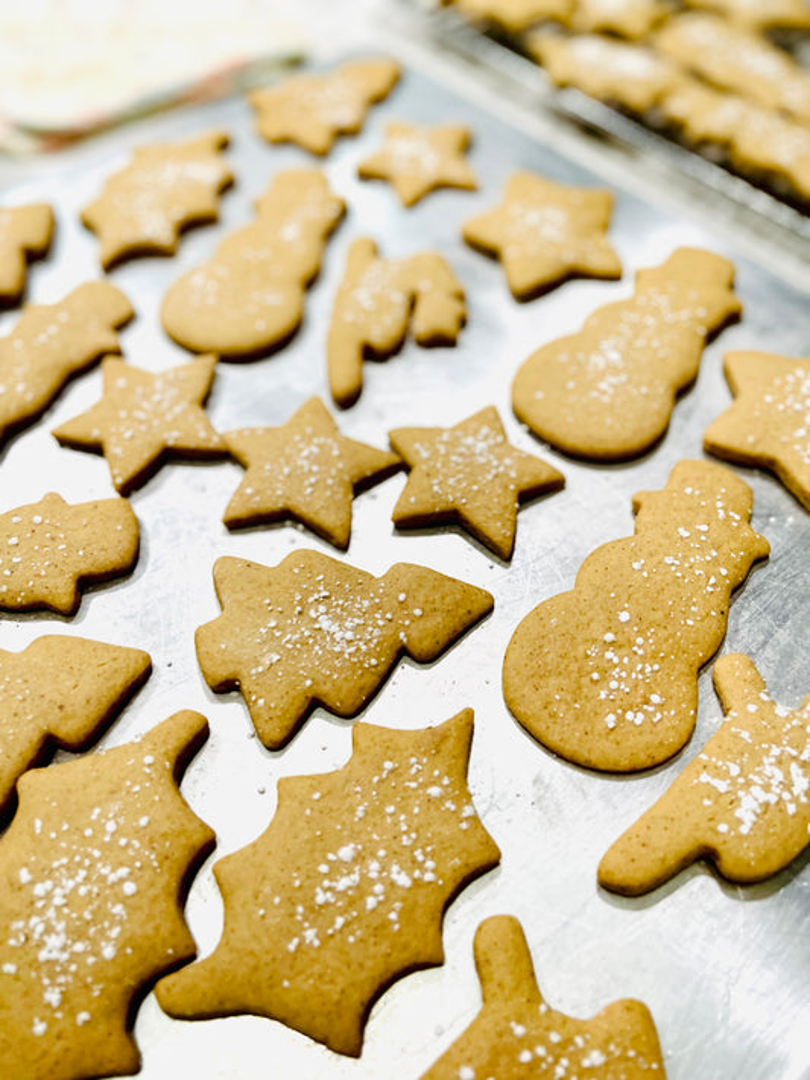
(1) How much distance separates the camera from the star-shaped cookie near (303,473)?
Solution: Close to 0.416 meters.
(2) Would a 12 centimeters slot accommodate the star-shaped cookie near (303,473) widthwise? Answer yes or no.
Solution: yes
